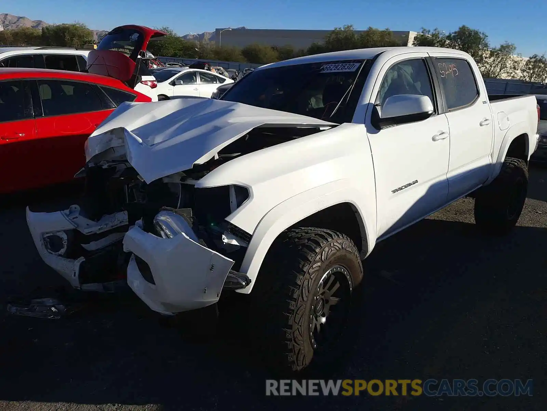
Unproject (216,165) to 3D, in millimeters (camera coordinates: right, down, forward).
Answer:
(-348, -242, 2732)

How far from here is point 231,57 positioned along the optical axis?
58094mm

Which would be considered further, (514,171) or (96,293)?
(514,171)

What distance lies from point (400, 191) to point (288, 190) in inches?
46.5

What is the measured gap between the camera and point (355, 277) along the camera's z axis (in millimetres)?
2791

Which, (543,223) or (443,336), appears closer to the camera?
(443,336)

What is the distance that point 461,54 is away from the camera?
4.46 m

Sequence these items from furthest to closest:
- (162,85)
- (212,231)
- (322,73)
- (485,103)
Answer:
(162,85)
(485,103)
(322,73)
(212,231)

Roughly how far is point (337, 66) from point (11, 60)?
7.68 metres

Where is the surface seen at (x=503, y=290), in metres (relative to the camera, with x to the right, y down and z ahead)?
(1.96, 0.73, 3.84)

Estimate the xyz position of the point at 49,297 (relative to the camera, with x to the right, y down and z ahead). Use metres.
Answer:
(-1.37, 0.56, 2.74)

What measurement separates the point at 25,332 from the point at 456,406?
9.19 feet

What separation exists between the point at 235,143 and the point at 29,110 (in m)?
3.43

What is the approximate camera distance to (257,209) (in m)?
2.27

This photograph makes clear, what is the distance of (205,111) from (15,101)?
3310 millimetres

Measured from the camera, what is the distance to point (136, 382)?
265 centimetres

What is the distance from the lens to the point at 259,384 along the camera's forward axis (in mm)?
2656

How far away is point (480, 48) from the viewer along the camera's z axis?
4666 cm

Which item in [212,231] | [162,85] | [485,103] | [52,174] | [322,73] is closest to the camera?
[212,231]

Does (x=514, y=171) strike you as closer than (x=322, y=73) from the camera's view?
No

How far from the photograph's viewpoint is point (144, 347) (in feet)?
9.78

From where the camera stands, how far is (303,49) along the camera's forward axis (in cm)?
6712

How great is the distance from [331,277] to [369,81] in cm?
148
